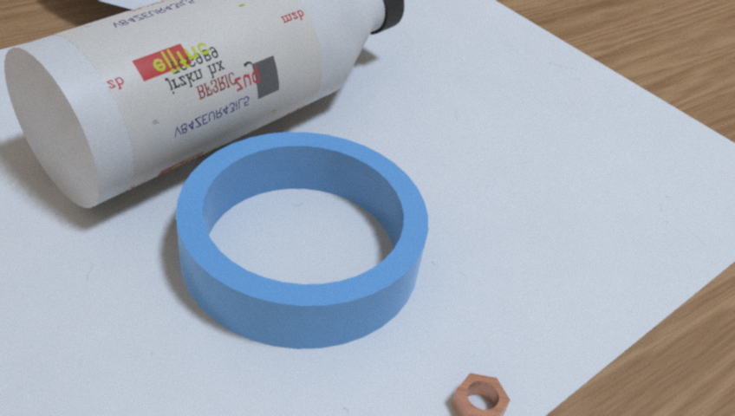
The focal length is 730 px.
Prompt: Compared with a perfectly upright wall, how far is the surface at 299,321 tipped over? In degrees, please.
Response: 0°

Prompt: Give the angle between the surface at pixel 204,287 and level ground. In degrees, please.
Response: 90°

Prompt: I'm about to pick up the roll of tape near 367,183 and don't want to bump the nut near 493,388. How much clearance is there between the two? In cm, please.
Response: 3.7 centimetres

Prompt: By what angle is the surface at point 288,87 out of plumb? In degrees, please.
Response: 1°

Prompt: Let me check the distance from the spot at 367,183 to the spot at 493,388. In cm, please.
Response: 10.2 centimetres

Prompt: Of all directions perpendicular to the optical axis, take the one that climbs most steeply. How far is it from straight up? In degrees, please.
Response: 42°

